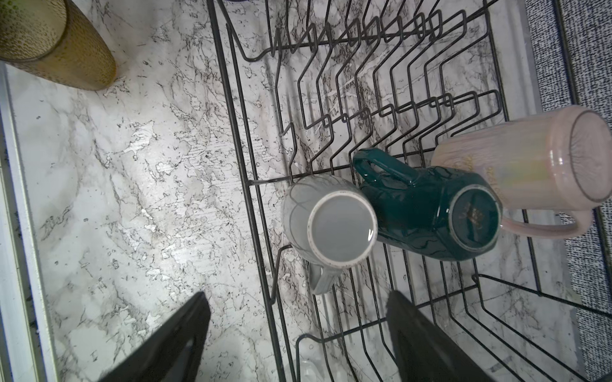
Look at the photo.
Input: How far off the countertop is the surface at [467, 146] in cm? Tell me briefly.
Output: Its height is 8.2 cm.
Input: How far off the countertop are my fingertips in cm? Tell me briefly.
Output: The tips are 18.2 cm up.
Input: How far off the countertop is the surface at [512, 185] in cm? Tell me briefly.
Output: It's 12.7 cm up.
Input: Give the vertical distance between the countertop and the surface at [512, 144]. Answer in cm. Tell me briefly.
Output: It's 12.1 cm up.
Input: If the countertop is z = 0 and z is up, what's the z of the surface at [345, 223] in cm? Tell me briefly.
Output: Its height is 13.3 cm.
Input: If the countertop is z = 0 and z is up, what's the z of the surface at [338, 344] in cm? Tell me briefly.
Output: It's 0.0 cm up.
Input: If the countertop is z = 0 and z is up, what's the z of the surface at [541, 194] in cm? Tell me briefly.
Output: Its height is 13.8 cm.
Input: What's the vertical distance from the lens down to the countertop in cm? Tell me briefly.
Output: The camera is at 27.7 cm.
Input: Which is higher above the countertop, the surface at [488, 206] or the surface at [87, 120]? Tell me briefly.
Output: It's the surface at [488, 206].
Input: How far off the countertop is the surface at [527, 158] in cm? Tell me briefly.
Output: It's 13.2 cm up.
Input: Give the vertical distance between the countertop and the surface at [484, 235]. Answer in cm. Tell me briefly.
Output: It's 14.5 cm up.
